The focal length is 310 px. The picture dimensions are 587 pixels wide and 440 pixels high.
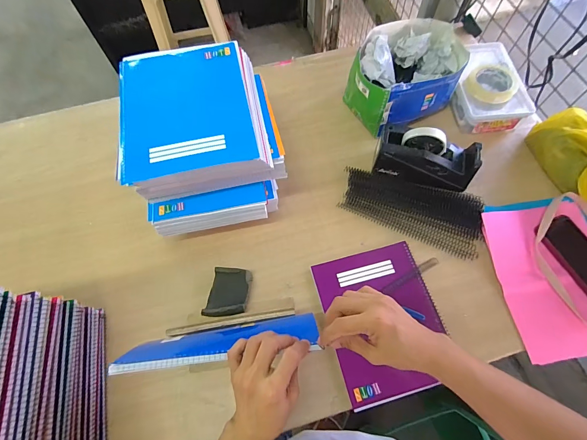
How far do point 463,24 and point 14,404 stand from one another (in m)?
1.288

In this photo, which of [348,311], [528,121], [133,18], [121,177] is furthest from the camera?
[133,18]

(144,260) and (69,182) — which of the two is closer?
(144,260)

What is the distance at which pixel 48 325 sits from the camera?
1.450 feet

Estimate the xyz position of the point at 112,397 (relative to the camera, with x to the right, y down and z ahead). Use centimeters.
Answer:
(-31.2, 30.6, 52.9)

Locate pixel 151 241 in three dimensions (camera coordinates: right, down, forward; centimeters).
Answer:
(-30.6, 4.6, 66.1)

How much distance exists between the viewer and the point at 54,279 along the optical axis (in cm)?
60.6

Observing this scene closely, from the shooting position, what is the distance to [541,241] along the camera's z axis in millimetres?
623

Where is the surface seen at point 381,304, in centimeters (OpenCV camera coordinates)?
(9.6, 9.2, 33.4)

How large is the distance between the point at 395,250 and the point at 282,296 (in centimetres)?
24.5

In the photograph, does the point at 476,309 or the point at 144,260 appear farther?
the point at 144,260

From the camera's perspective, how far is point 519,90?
0.719m

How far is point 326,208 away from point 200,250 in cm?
28.1

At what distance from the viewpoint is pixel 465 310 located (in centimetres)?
58.2

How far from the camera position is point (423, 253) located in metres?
0.617

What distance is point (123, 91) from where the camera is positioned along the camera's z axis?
19.79 inches

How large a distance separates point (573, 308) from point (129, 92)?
873 millimetres

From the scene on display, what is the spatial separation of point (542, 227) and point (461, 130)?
0.284 meters

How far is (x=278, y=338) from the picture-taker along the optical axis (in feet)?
1.130

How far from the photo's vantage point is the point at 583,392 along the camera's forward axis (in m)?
0.848

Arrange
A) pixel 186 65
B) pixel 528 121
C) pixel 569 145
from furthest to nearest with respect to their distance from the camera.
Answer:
pixel 528 121, pixel 569 145, pixel 186 65

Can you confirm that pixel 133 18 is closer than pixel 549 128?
No

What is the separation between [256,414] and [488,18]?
113.4cm
